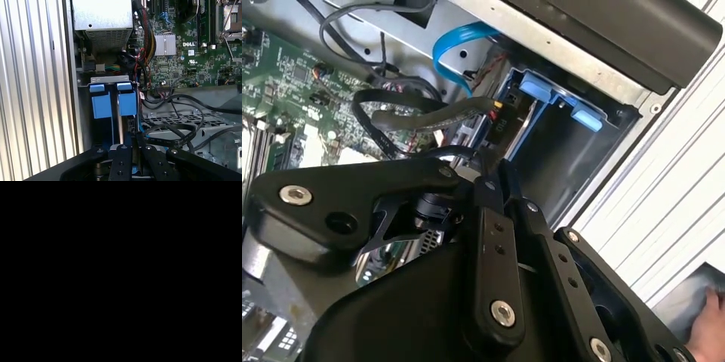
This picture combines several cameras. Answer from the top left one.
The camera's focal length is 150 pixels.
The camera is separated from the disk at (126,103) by 7 in.
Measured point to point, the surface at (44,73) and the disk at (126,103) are 9 in apart.
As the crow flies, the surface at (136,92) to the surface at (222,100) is 11 in.
